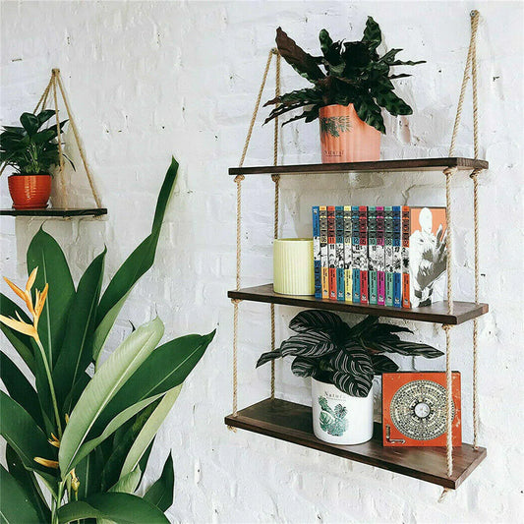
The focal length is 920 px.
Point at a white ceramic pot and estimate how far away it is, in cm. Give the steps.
Pixel: (340, 415)
Endpoints: (312, 393), (370, 437)
Size in pixels = √((370 − 312)² + (437 − 393)²) = 73 px
Physical size ≈ 13.2 cm
Depth = focal length × physical size / size in pixels = 920 × 13.2 / 73 = 166.4 cm
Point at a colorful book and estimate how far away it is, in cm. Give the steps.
Pixel: (397, 258)
Endpoints: (397, 205), (397, 307)
Size in pixels = 307 − 205 = 102 px
Physical size ≈ 17.4 cm
Depth = focal length × physical size / size in pixels = 920 × 17.4 / 102 = 156.9 cm
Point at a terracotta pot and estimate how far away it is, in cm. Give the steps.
Pixel: (347, 136)
Endpoints: (320, 113), (378, 159)
Size in pixels = √((378 − 320)² + (159 − 113)²) = 74 px
Physical size ≈ 13.2 cm
Depth = focal length × physical size / size in pixels = 920 × 13.2 / 74 = 164.1 cm
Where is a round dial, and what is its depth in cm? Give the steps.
Pixel: (420, 410)
Endpoints: (416, 380), (424, 439)
Size in pixels = √((424 − 416)² + (439 − 380)²) = 60 px
Physical size ≈ 10.6 cm
Depth = focal length × physical size / size in pixels = 920 × 10.6 / 60 = 162.5 cm
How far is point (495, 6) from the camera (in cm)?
160.0
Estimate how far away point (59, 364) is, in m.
1.99
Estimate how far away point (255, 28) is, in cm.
192.6
